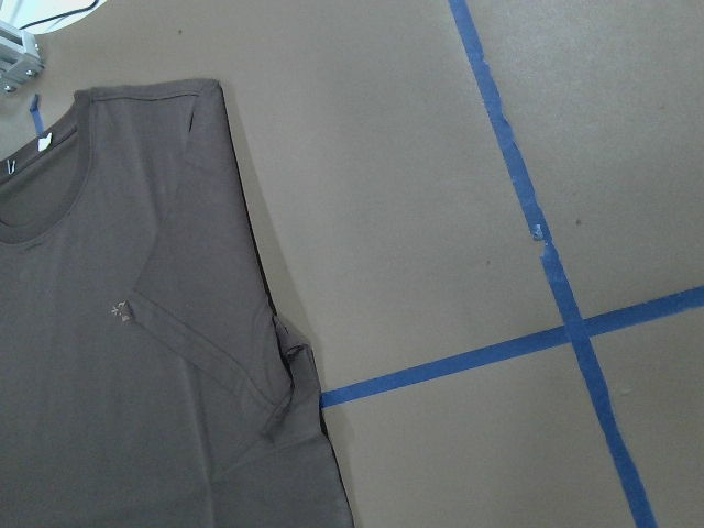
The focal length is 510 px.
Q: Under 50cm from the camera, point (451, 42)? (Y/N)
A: Y
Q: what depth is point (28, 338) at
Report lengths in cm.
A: I'd estimate 47.1cm.
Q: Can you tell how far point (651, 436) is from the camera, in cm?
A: 26.4cm from the camera.
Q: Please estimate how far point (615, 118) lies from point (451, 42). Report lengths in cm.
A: I get 11.3cm.
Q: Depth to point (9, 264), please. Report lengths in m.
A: The camera is 0.494m from point (9, 264).
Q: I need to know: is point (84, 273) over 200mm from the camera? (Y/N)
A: Y
